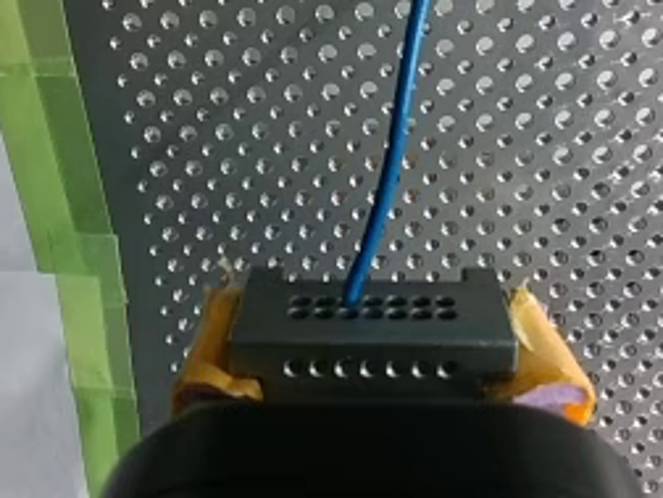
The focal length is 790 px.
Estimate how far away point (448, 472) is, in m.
0.079
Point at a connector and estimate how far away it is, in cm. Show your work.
Position in the image: (374, 320)
Opposite edges: (224, 334), (514, 334)
Size in the image = 514 - 224 = 290 px
True size ≈ 4.1 cm
Depth = focal length · true size / size in the image = 790 · 4.1 / 290 = 11.2 cm
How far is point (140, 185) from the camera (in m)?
0.446
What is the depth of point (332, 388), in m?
0.115
